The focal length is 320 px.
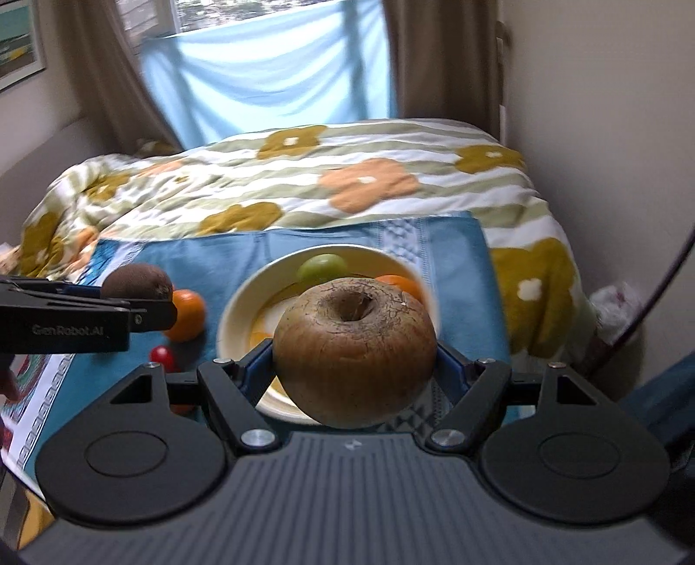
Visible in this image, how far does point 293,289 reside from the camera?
350mm

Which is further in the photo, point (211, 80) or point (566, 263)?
point (211, 80)

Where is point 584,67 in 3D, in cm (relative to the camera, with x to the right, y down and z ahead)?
(63.5, -54.9, 58.1)

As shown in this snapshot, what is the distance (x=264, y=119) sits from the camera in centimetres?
152.3

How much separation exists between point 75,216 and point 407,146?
4.147ft

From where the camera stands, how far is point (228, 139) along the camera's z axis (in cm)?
127.8

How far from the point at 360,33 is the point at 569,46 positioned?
3.211 feet

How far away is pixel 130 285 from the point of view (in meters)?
0.167

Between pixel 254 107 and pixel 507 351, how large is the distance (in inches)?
64.99

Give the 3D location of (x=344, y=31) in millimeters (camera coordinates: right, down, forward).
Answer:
(-34, -1114, 1231)

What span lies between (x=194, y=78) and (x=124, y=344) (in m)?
1.773

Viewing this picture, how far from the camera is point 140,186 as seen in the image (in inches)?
42.33

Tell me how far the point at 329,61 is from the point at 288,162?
2.296ft

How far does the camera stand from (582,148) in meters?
0.710

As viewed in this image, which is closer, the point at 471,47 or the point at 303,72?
the point at 471,47

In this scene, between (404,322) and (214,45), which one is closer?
(404,322)

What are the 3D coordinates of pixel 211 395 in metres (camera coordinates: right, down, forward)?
(-0.036, 0.032, 0.072)

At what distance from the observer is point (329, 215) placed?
2.643 ft

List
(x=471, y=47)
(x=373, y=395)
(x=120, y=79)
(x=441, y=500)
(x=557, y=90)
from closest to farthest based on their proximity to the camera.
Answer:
(x=441, y=500), (x=373, y=395), (x=557, y=90), (x=471, y=47), (x=120, y=79)

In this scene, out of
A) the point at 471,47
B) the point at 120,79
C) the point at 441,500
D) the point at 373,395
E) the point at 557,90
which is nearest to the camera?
the point at 441,500

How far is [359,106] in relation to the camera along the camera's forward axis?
149.2cm

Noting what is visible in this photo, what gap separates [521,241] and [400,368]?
0.623 metres

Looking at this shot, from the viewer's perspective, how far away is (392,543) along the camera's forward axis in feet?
0.108
